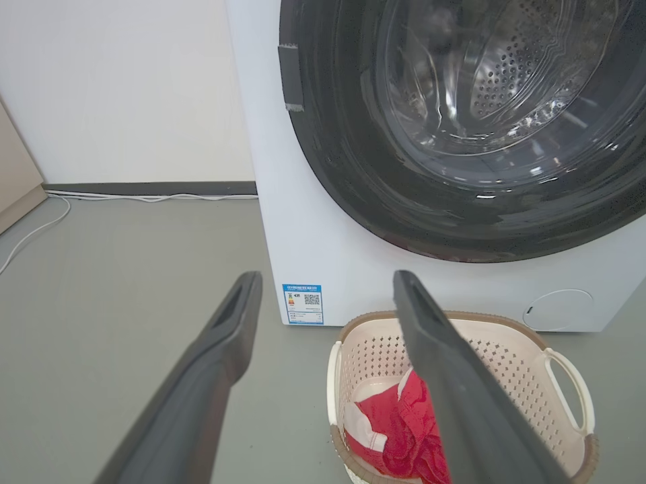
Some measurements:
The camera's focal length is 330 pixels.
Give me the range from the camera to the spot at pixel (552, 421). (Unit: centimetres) Roughly 40.6 centimetres.
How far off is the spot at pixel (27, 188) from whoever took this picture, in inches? Somewhere near 40.7 inches.
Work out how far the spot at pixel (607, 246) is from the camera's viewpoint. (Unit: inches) I'd estimate 17.3 inches.
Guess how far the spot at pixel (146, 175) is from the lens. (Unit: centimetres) Its depth is about 111.4 centimetres.
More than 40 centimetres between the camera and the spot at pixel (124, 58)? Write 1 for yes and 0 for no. 1
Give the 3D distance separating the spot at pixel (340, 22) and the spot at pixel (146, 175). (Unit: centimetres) roughly 100.8 centimetres
